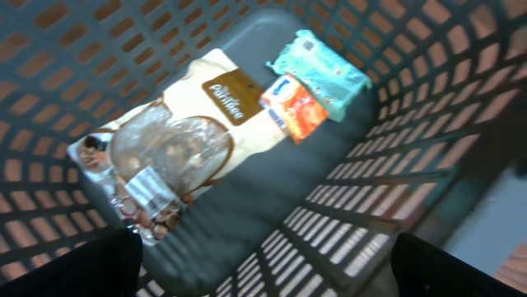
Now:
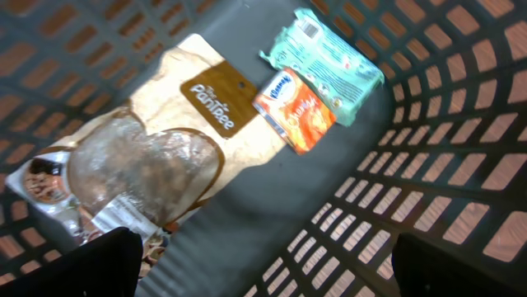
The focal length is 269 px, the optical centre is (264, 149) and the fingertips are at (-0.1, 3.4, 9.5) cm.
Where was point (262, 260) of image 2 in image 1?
[262, 232]
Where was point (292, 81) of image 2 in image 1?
[291, 82]
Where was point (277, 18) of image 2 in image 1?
[281, 37]
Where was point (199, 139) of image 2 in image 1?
[214, 126]
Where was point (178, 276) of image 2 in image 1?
[190, 244]
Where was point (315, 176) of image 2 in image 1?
[310, 163]
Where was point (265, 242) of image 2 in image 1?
[266, 216]
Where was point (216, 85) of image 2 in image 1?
[230, 85]
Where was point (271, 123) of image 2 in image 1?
[274, 117]
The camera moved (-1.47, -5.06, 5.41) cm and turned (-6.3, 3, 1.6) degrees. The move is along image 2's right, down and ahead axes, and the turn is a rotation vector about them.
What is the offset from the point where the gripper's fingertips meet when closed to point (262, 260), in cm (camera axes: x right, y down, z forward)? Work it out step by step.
In image 1: (262, 232)
Lens distortion: small
Without the rotation = (262, 232) rotated by (6.3, -3, -1.6) degrees = (250, 201)
Disparity in y = 201 − 260 = -59 px
Pixels from centre = 201 − 149 = 52 px
Depth = (focal length × move down − pixels from centre × move ahead) ÷ disparity = (269 × (-5.06) − 52 × 5.41) ÷ (-59) = (-1361.14 − 281.32) ÷ (-59) = -1642.46 ÷ (-59) = 27.8 cm
Right of the camera = (x − centre x) × depth ÷ focal length = (262 − 264) × 27.8 ÷ 269 = -0.2 cm
Down from the camera = (y − centre y) × depth ÷ focal length = (260 − 149) × 27.8 ÷ 269 = 11.5 cm
From the fingertips = (right, down, depth) − fingertips = (-0.2, 11.5, 27.8) − (-0.1, 3.4, 9.5) = (-0.1, 8.1, 18.3) cm
Between the fingers? no
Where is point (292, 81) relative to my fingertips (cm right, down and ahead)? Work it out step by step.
In image 1: (291, 82)
Lens distortion: small
Without the rotation = (291, 82) rotated by (6.3, -3, -1.6) degrees = (275, 49)
Disparity in y = 49 − 81 = -32 px
Pixels from centre = 49 − 149 = -100 px
Depth = (focal length × move down − pixels from centre × move ahead) ÷ disparity = (269 × (-5.06) − (-100) × 5.41) ÷ (-32) = (-1361.14 − (-541)) ÷ (-32) = -820.14 ÷ (-32) = 25.6 cm
Right of the camera = (x − centre x) × depth ÷ focal length = (292 − 264) × 25.6 ÷ 269 = 2.7 cm
Down from the camera = (y − centre y) × depth ÷ focal length = (81 − 149) × 25.6 ÷ 269 = -6.5 cm
From the fingertips = (right, down, depth) − fingertips = (2.7, -6.5, 25.6) − (-0.1, 3.4, 9.5) = (2.8, -9.9, 16.1) cm
Between the fingers? no
